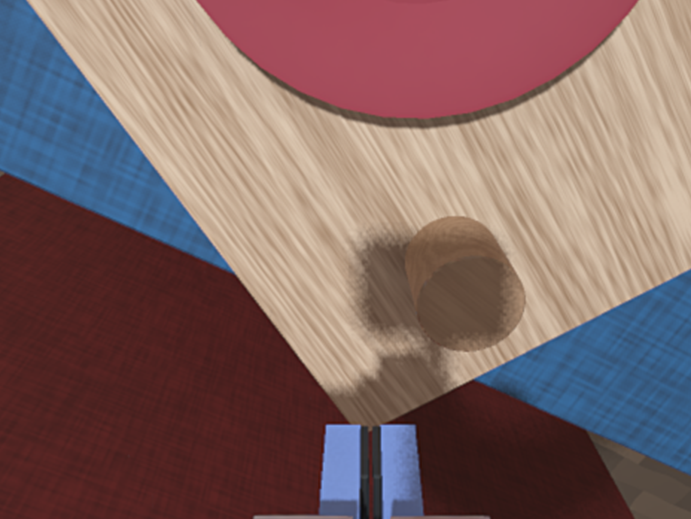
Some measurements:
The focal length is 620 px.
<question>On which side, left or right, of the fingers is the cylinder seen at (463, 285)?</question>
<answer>right</answer>
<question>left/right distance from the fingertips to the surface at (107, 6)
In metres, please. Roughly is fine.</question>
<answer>left 0.10 metres</answer>
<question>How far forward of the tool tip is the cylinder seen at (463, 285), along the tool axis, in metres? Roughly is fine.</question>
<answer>roughly 0.11 metres</answer>
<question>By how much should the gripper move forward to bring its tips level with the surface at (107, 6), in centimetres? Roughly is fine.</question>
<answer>roughly 14 centimetres</answer>
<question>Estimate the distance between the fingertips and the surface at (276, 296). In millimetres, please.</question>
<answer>roughly 157 millimetres</answer>
